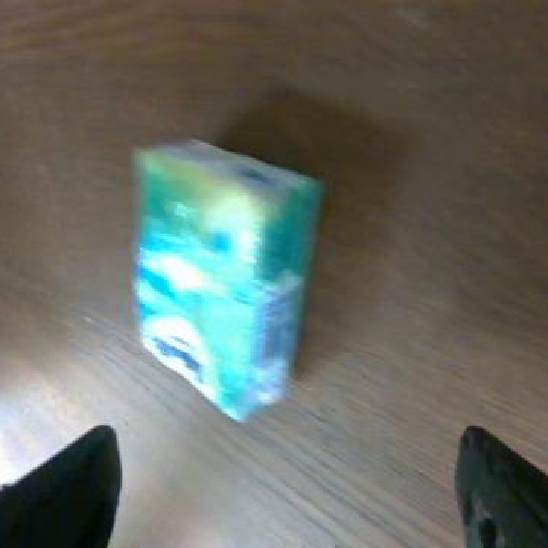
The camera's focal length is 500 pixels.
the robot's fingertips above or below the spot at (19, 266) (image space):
below
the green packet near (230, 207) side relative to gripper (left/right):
left
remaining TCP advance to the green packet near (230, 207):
4.6 cm
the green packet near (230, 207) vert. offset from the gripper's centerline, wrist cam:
up by 3.5 cm
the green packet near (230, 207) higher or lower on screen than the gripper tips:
higher
